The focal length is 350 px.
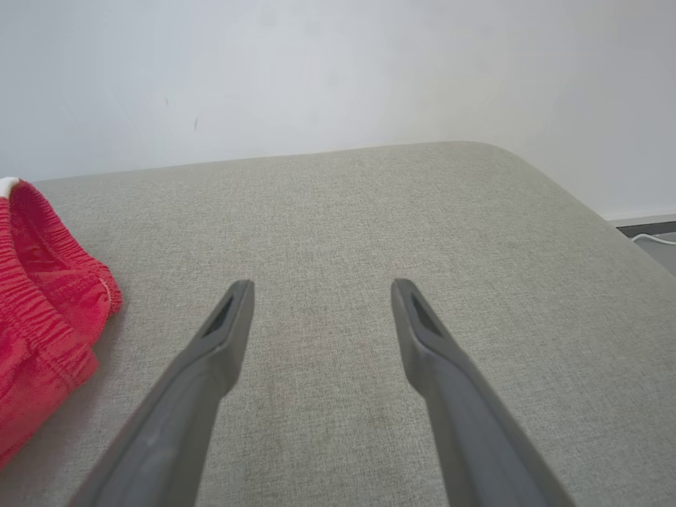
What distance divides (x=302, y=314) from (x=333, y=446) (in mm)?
75

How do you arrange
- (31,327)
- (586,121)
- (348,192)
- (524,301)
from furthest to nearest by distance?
(586,121) → (348,192) → (524,301) → (31,327)

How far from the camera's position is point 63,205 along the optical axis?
30.8 centimetres

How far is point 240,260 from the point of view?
243mm

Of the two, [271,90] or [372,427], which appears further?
[271,90]

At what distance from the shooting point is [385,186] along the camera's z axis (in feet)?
1.088

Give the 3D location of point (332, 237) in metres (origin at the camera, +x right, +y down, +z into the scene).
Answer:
(-0.005, -0.012, 0.265)

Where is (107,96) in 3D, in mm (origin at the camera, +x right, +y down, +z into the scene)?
(-321, -219, 465)

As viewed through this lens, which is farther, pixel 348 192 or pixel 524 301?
pixel 348 192

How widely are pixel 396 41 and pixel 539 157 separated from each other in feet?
1.119

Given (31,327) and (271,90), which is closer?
(31,327)

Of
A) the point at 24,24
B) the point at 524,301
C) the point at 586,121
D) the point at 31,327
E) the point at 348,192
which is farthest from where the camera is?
the point at 586,121

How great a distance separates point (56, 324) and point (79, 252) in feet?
0.240

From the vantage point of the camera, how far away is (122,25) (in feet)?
1.379

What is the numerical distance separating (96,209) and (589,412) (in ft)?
1.253

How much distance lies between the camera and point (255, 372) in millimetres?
183

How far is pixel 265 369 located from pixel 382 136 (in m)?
0.466

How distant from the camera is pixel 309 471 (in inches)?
6.01

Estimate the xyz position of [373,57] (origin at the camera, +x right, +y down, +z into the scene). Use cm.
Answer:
(5.0, -27.9, 48.8)

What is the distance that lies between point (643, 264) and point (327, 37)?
44.1cm

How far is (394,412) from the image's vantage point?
0.171 m

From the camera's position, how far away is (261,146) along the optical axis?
54.2 centimetres

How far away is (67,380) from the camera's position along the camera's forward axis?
0.150 metres
